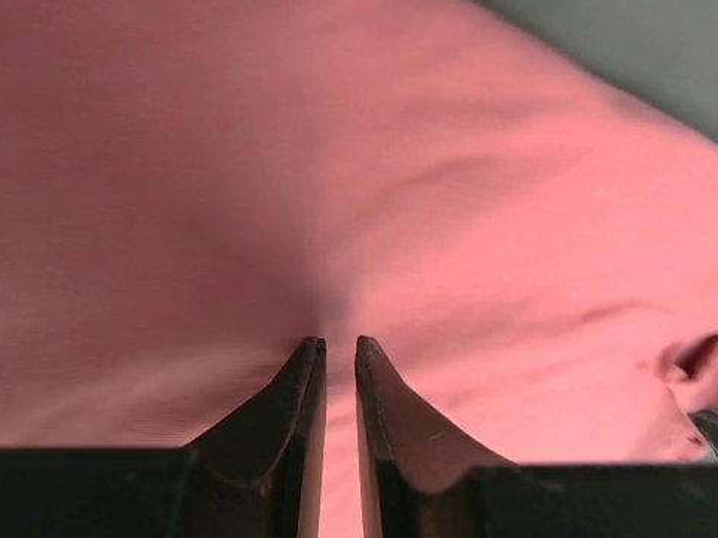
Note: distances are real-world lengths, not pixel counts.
[request] Checking: how far is the spot at (468, 261) from the spot at (143, 195)?
[reply] 9.6 centimetres
[request] The spot at (51, 11) vs the spot at (401, 368): is the first one nearer the camera?
[reply] yes
[request] how far between the spot at (51, 11) and the spot at (154, 307)
[reply] 5.7 centimetres
[request] Which one is more in the foreground, the spot at (253, 459) or the spot at (663, 358)?
[reply] the spot at (253, 459)
[request] Is the spot at (468, 261) set back farther from the camera than the spot at (154, 307)?
[reply] yes
[request] depth from camera for the spot at (143, 195)
[reply] 10.2 centimetres
